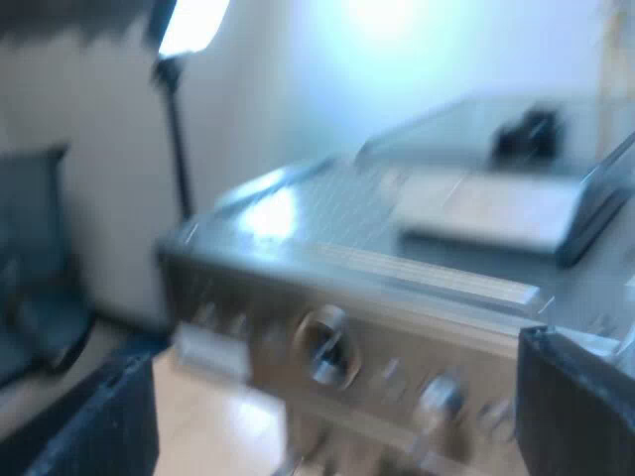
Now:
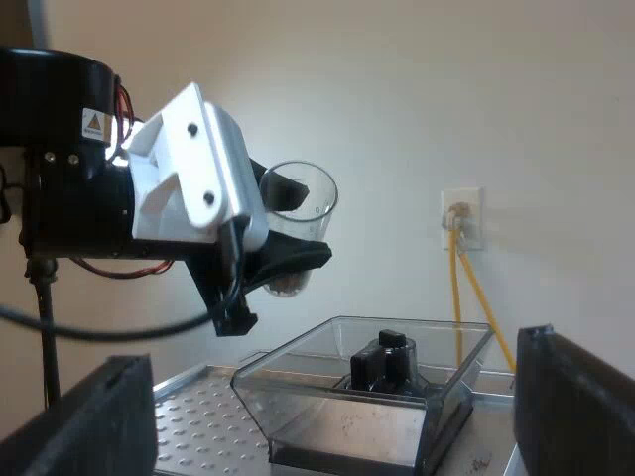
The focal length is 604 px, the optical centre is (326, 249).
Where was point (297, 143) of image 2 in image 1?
out of view
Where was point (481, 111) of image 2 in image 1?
out of view
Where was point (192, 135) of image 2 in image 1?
out of view
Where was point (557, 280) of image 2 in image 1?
out of view
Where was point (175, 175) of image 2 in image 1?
out of view
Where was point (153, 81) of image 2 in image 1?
out of view
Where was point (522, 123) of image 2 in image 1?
out of view
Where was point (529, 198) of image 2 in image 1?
out of view
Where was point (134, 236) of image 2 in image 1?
moved
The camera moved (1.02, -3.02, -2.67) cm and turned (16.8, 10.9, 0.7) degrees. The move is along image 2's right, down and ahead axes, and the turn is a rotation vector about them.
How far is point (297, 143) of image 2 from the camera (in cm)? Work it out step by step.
Same point in image 1: out of view, so can't triangulate
Estimated depth ≈ 129.5 cm
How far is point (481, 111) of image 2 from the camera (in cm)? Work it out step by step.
Same point in image 1: out of view, so can't triangulate
Estimated depth ≈ 114.9 cm
